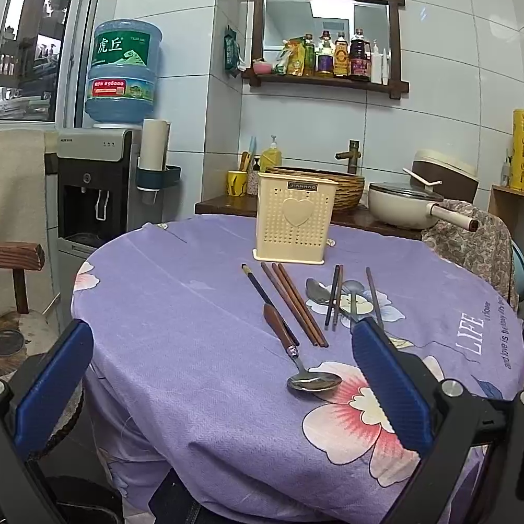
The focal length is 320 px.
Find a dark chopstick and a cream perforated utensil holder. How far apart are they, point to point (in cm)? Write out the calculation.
Dark chopstick: pixel (246, 267), depth: about 52.3 cm
Cream perforated utensil holder: pixel (295, 206), depth: about 55.1 cm
Gap across the image: about 13.5 cm
Depth gap = 55.1 - 52.3 = 2.8 cm
Straight-line distance = sqrt(gap across the image^2 + depth gap^2) = sqrt(13.5^2 + 2.8^2) = 13.8 cm
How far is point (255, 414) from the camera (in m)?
0.218
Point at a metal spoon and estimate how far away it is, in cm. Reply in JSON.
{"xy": [306, 381], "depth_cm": 24.8}
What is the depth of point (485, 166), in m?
1.117
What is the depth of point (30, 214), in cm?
99.3
